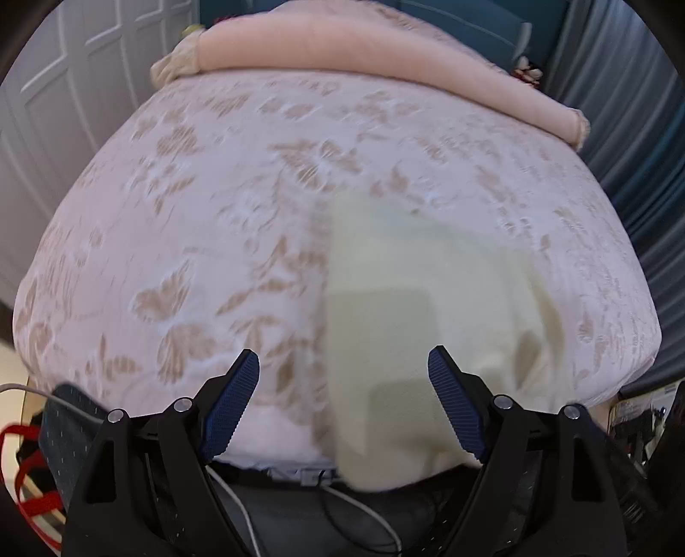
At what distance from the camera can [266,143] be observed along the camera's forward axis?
384 mm

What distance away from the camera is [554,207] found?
0.46m

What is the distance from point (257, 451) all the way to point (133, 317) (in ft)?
0.62

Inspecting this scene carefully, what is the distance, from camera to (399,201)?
35.5 centimetres

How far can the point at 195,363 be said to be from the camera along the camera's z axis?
21.3cm

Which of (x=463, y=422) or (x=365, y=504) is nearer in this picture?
(x=463, y=422)

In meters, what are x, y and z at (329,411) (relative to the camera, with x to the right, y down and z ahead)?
(-0.011, 0.118, 0.216)

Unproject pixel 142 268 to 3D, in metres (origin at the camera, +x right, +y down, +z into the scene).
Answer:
(-0.234, -0.014, 0.245)

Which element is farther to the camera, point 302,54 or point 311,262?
point 302,54

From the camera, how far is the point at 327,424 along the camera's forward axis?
0.21 metres

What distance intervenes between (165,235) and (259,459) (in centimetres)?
27.2

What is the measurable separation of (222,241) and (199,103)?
43.8 cm

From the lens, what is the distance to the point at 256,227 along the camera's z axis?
298mm

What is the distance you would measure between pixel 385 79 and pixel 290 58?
11.70 inches

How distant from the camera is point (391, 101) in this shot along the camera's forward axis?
0.55 metres

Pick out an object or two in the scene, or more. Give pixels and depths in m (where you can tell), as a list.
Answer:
- rolled peach blanket (364, 47)
- floral bedspread (214, 206): 0.304 m
- dark dotted cloth (69, 437)
- pale yellow-green knitted sweater (420, 309)

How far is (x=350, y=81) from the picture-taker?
584mm

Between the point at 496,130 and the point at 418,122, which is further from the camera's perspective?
the point at 496,130
